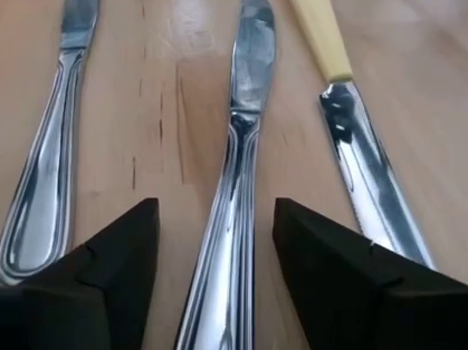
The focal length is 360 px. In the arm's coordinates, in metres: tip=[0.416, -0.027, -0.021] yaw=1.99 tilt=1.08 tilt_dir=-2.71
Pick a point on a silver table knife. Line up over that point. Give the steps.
Silver table knife: at (387, 222)
Going straight down, the gripper lands at: (218, 217)
Gap right in the picture ≈ 0.049 m
Gap up in the picture ≈ -0.003 m
Picture right, in the arm's axes = (cos(yaw), sin(yaw)) = (cos(1.99), sin(1.99)) = (-0.407, 0.913)
Picture up, in the arm's axes = (-sin(yaw), cos(yaw)) = (-0.913, -0.407)
Move = gap right * picture right + gap up * picture up = 0.049 * (-0.407, 0.913) + (-0.003) * (-0.913, -0.407) = (-0.017, 0.046) m
Target = tip + move = (0.416, -0.027) + (-0.017, 0.046) = (0.399, 0.019) m
Distance to move = sqrt((-0.017)^2 + 0.046^2) = 0.049 m
Lined up before moving (within 0.02 m)? 0.049 >= 0.02, so no
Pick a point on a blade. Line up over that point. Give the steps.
Blade: at (82, 7)
Going straight down, the gripper lands at: (218, 217)
Gap right in the picture ≈ -0.061 m
Gap up in the picture ≈ 0.113 m
Picture right, in the arm's axes = (cos(yaw), sin(yaw)) = (cos(1.99), sin(1.99)) = (-0.407, 0.913)
Picture up, in the arm's axes = (-sin(yaw), cos(yaw)) = (-0.913, -0.407)
Move = gap right * picture right + gap up * picture up = -0.061 * (-0.407, 0.913) + 0.113 * (-0.913, -0.407) = (-0.078, -0.102) m
Target = tip + move = (0.416, -0.027) + (-0.078, -0.102) = (0.338, -0.129) m
Distance to move = sqrt((-0.078)^2 + (-0.102)^2) = 0.128 m
Lined up before moving (within 0.02 m)? 0.128 >= 0.02, so no
